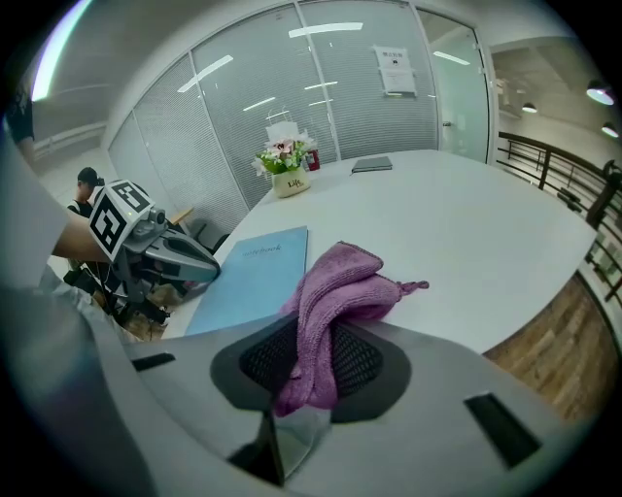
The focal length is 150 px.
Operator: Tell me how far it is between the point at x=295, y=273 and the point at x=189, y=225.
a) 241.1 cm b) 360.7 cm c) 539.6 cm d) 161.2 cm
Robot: a) 241.1 cm
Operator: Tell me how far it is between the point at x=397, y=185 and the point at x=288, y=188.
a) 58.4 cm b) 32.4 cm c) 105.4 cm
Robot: b) 32.4 cm
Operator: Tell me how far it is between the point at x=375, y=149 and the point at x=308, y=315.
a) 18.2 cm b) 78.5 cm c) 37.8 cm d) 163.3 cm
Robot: d) 163.3 cm
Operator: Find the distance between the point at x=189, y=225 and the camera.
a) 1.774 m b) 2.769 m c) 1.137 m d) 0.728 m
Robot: a) 1.774 m
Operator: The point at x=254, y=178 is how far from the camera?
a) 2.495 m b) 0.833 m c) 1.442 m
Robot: c) 1.442 m
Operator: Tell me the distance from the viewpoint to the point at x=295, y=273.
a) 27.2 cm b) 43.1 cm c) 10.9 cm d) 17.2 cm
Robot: d) 17.2 cm
